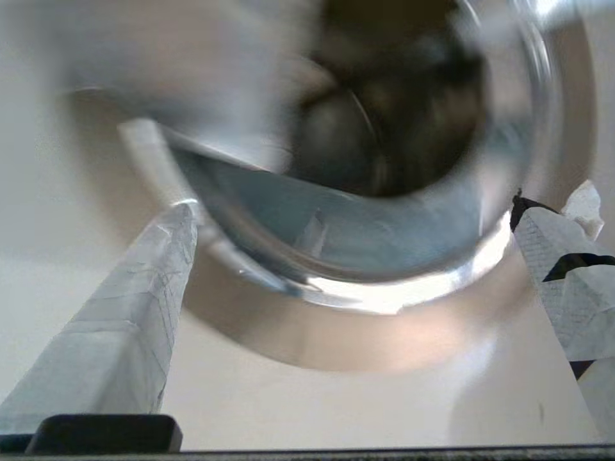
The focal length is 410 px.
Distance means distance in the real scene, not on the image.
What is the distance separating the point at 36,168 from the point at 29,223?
0.96 inches

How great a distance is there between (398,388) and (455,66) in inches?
7.31

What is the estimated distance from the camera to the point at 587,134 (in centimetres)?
26.7

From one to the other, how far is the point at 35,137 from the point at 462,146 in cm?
21.3

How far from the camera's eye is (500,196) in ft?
0.789

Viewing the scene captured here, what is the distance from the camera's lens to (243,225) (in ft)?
0.654

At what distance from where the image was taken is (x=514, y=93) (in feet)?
0.800

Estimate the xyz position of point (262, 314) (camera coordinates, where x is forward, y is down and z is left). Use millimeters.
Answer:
(207, 42, 22)

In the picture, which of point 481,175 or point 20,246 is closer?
point 20,246

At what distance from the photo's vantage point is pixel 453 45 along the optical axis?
0.233 metres

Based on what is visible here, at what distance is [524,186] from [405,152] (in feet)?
0.267

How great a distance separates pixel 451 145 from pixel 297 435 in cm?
17.7

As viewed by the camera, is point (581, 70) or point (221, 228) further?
point (581, 70)

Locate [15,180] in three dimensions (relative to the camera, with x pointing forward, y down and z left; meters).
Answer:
(0.179, -0.021, 0.124)

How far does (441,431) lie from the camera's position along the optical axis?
9.09 inches

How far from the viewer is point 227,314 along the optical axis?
0.664 feet

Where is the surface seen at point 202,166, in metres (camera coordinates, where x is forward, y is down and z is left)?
(0.200, -0.031, 0.050)

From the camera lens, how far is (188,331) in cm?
20.0

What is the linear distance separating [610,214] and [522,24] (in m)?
0.139

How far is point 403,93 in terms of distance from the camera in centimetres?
23.5
